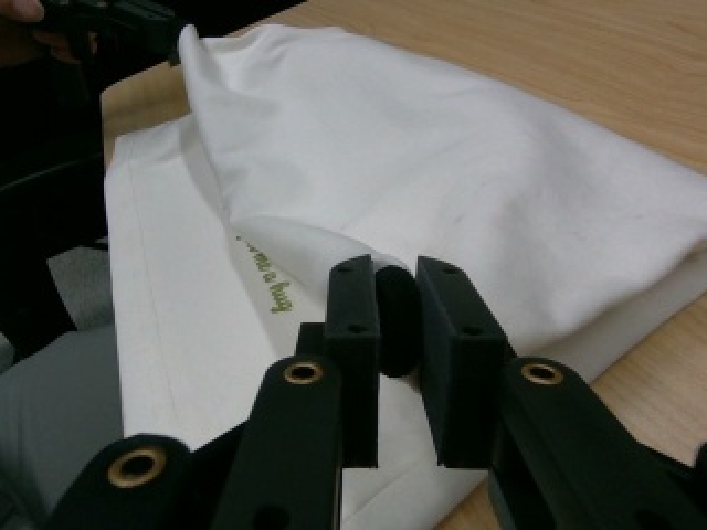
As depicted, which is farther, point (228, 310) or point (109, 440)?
point (109, 440)

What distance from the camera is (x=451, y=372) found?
0.242ft

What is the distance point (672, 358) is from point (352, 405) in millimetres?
113

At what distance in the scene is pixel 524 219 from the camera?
0.15 metres

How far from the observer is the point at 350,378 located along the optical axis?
7.3 centimetres

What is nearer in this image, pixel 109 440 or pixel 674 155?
pixel 674 155

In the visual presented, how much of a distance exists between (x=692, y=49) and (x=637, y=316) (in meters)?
0.21

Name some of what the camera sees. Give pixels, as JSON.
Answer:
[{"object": "fabric", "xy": [456, 166]}]

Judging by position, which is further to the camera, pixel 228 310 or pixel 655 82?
pixel 655 82

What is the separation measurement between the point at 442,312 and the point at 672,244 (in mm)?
89

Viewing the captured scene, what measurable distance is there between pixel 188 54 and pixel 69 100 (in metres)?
0.17

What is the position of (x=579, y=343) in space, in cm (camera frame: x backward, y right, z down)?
(-13.3, 6.2, 2.2)

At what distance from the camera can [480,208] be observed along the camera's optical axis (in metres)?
0.16

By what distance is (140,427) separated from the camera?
0.552 feet

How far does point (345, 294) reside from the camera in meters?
0.09

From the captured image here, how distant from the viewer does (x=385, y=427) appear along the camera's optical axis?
13.0 centimetres

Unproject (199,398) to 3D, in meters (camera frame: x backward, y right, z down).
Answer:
(-0.170, -0.055, 0.048)

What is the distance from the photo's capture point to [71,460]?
1.131 feet
